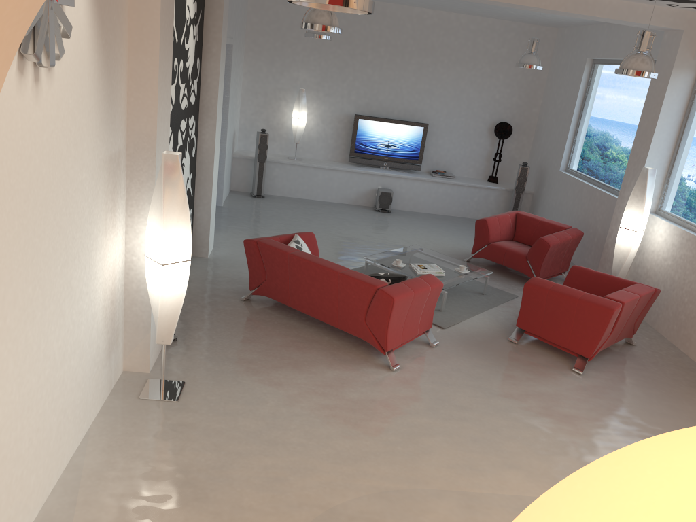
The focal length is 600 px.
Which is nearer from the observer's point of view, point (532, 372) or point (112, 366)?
point (112, 366)

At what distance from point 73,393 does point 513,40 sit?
32.1ft

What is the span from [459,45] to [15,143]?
9.55 metres

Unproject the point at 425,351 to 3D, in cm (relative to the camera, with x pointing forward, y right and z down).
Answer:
(570, 73, 85)

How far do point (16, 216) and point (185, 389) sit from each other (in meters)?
2.27

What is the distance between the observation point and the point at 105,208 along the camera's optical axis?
12.5 feet

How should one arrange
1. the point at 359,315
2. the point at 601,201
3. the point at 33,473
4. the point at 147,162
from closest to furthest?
the point at 33,473 → the point at 147,162 → the point at 359,315 → the point at 601,201

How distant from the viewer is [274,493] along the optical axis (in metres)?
3.61

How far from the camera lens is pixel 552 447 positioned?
4.46 metres

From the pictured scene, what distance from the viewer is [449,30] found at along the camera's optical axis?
10700mm

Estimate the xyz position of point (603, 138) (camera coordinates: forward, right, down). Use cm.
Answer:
(899, 382, -183)

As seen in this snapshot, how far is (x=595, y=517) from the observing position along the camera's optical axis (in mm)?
1500

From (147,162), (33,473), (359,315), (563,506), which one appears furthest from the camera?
(359,315)

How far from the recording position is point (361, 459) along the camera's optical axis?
13.2ft

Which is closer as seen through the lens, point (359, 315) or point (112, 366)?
point (112, 366)

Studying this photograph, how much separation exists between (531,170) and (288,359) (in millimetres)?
7746

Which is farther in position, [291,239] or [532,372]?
[291,239]

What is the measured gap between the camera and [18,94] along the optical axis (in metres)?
2.51

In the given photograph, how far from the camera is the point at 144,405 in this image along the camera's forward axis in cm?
428

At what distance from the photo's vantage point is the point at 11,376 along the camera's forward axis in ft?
8.96

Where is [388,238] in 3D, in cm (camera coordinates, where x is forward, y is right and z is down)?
(921, 62, -35)

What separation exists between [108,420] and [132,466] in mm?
528

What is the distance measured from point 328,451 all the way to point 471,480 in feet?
3.16
